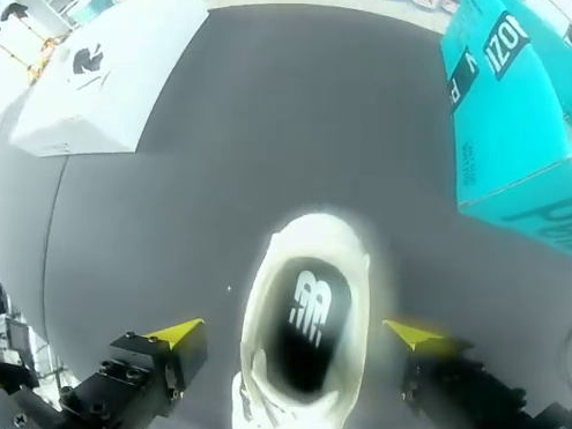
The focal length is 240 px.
- pixel (168,61) observed depth: 27.4 centimeters
- pixel (214,332) range from camera: 21.9 centimeters
- pixel (246,243) z distance from camera: 23.1 centimeters
- pixel (492,263) depth from viewpoint: 19.5 centimeters
- pixel (435,265) z distance from camera: 20.5 centimeters
